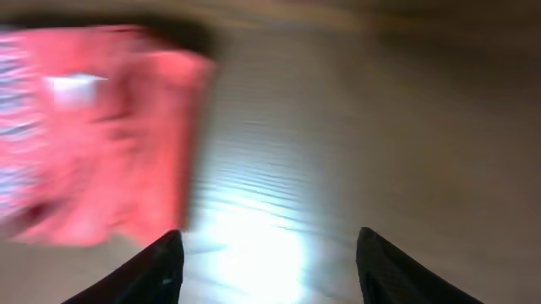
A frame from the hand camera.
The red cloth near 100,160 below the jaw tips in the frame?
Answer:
No
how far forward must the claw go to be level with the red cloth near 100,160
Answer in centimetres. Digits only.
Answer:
13.6
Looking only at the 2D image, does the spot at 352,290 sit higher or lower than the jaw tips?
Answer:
Lower
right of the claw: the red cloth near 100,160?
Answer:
No
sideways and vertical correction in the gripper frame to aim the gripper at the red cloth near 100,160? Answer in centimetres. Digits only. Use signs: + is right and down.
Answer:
[-14.5, 3.4]
